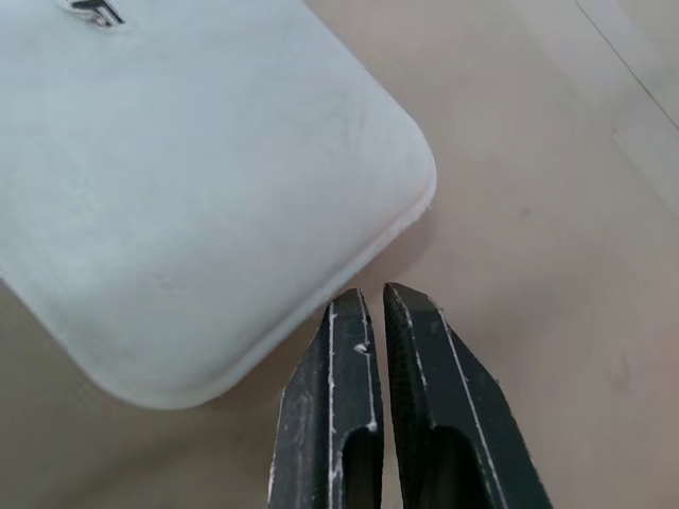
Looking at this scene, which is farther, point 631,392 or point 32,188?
point 631,392

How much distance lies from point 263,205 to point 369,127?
1.49 inches

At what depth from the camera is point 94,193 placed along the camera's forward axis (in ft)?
0.278

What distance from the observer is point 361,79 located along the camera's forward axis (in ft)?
0.375

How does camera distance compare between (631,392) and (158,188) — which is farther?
(631,392)

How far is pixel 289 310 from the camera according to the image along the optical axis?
9.0 cm

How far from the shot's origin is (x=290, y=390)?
0.067 metres

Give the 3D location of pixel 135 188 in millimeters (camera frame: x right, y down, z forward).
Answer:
(-42, -14, 87)

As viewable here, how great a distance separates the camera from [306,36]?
0.368 ft

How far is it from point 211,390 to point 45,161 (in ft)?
0.191

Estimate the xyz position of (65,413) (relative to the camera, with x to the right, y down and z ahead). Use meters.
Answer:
(-0.053, 0.031, 0.081)

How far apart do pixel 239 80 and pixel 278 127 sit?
0.051 ft

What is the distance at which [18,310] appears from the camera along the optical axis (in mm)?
85

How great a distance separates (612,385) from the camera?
0.121 metres

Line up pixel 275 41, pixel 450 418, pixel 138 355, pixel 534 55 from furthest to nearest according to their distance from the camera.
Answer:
1. pixel 534 55
2. pixel 275 41
3. pixel 138 355
4. pixel 450 418

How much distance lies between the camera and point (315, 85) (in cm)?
10.8

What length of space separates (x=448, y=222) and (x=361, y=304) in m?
0.053

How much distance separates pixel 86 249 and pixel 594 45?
20.4 centimetres

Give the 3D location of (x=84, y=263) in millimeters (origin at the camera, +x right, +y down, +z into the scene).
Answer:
(-48, 2, 80)

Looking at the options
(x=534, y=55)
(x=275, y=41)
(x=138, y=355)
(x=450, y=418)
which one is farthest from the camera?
(x=534, y=55)

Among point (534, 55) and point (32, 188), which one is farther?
point (534, 55)

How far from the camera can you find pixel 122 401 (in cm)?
8.3
